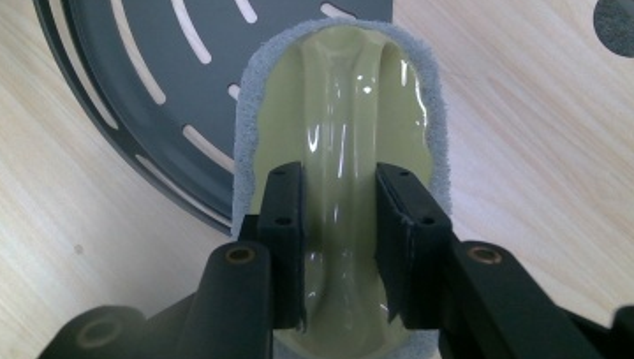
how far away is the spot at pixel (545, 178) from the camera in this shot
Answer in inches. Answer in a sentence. From where the picture was taken, the spot at pixel (545, 178) is about 9.8 in away.
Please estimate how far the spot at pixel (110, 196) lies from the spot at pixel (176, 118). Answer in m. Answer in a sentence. The straight-line distance between the spot at pixel (110, 196) and the spot at pixel (176, 118) is 0.069 m.
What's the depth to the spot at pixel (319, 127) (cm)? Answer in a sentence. Looking through the camera, the spot at pixel (319, 127) is about 9.8 cm away.
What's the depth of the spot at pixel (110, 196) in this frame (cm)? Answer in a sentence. The spot at pixel (110, 196) has a depth from the camera of 25.1 cm.
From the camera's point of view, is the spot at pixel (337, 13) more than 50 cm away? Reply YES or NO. NO
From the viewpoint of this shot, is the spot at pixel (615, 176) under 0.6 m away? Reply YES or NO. YES
